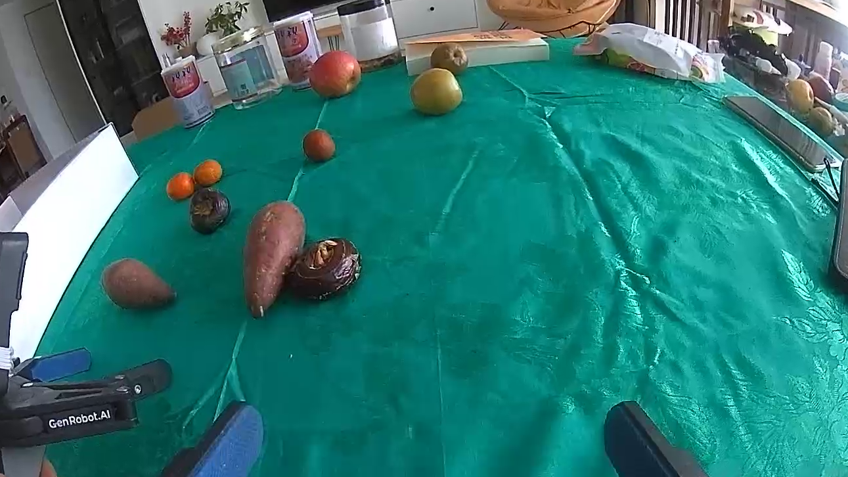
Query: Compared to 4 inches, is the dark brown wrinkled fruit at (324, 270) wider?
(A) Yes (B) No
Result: B
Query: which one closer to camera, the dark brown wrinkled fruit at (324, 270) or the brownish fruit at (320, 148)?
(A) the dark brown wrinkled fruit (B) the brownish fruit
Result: A
